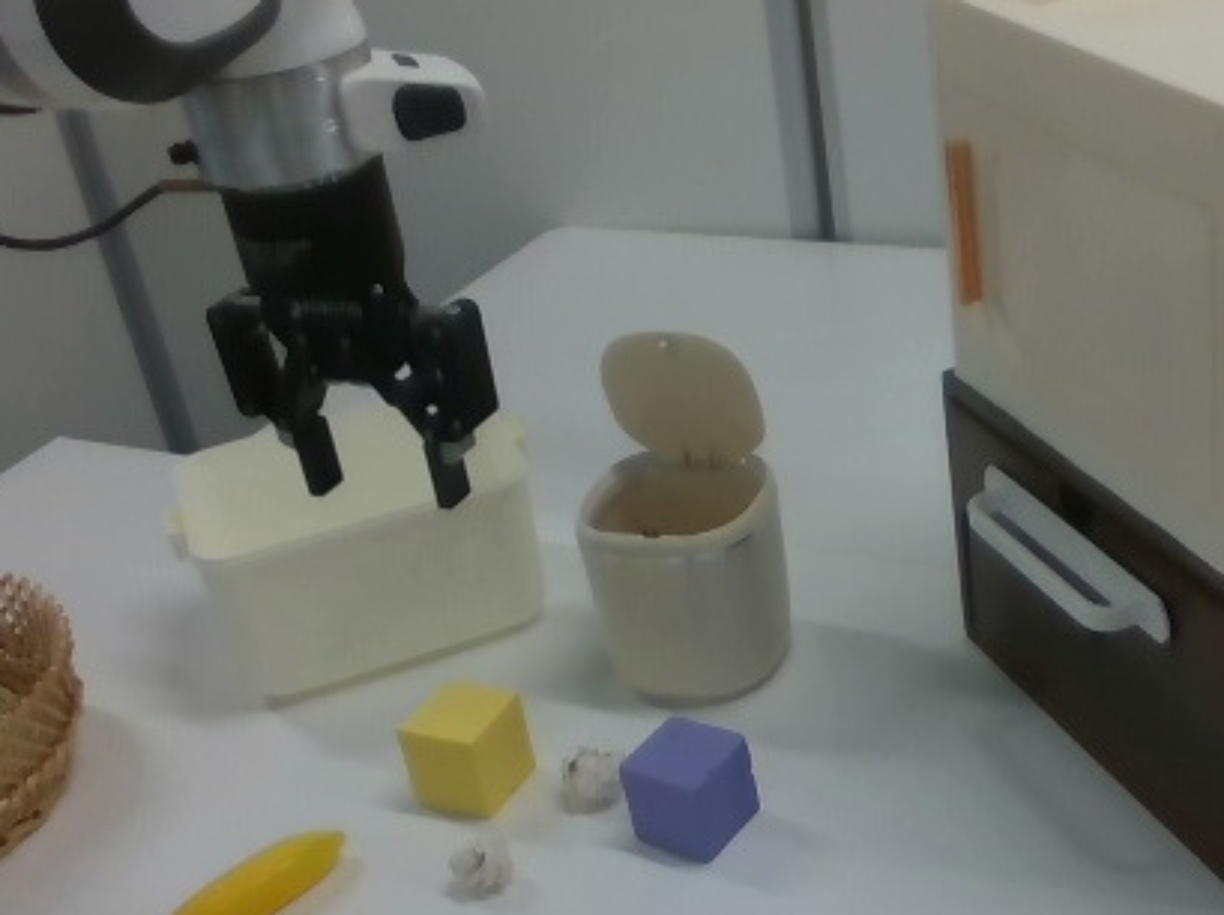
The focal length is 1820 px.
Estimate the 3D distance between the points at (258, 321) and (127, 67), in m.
0.207
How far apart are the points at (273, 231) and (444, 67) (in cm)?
10.8
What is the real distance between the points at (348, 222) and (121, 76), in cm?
14.0
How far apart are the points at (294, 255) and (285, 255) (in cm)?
0.4
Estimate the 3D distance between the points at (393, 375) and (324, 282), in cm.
5.7
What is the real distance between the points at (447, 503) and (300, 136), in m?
0.192
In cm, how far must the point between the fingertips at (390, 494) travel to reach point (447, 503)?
4.4
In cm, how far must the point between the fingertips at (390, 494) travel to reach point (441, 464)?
5.0
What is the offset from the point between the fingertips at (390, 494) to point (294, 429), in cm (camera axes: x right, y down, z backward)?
-4.5, -3.2, 1.4
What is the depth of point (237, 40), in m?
0.732
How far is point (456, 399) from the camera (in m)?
0.856
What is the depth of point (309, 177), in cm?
80.9
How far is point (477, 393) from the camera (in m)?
0.875
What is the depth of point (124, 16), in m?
0.680
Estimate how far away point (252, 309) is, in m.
0.887
